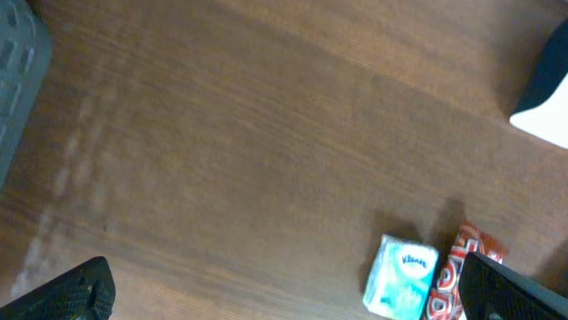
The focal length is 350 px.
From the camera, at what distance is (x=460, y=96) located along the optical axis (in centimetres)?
35.7

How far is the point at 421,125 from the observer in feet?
1.17

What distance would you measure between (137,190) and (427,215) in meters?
0.29

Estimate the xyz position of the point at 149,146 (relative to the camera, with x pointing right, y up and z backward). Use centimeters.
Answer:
(-13.2, 1.3, -34.5)

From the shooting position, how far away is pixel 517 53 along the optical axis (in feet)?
1.17

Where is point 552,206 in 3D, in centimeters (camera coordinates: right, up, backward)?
(28.8, -5.0, -37.0)

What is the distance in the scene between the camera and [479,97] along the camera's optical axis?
1.175 ft

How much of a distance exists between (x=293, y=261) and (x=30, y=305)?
0.30 m

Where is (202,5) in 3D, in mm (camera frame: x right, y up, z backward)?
(-80, 150, -338)

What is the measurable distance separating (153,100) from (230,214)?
134 millimetres

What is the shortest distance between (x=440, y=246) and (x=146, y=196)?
30.4 cm

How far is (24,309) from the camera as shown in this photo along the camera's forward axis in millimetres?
69

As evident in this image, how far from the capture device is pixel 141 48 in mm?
338

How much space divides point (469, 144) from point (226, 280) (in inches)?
11.27

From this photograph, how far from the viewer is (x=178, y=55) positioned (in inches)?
13.41

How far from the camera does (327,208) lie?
1.176ft

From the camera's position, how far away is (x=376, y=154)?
1.172ft

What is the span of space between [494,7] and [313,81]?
0.20 metres
